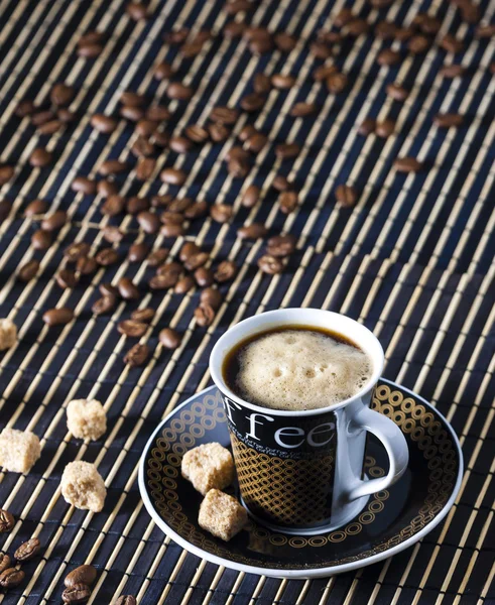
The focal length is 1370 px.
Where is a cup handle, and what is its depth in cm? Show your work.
Pixel: (390, 446)
Endpoints: (379, 490), (381, 414)
Span in pixels = sqrt((381 - 379)^2 + (490 - 414)^2) = 76 px
Real span ≈ 2.7 cm
Distance from the camera = focal length * real span / span in pixels = 1370 * 2.7 / 76 = 48.7 cm
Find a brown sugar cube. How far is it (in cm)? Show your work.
Pixel: (208, 467)
Endpoints: (181, 465), (233, 469)
Span in pixels = sqrt((233 - 181)^2 + (469 - 465)^2) = 52 px
Real span ≈ 2.0 cm
Distance from the camera = focal length * real span / span in pixels = 1370 * 2.0 / 52 = 52.7 cm
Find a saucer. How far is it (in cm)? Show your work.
Pixel: (324, 549)
Endpoints: (142, 497), (460, 485)
Span in pixels = sqrt((460 - 142)^2 + (497 - 485)^2) = 318 px
Real span ≈ 11.7 cm
Distance from the camera = focal length * real span / span in pixels = 1370 * 11.7 / 318 = 50.4 cm
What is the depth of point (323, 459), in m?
0.493
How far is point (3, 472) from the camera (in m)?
0.556
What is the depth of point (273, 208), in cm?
68.4
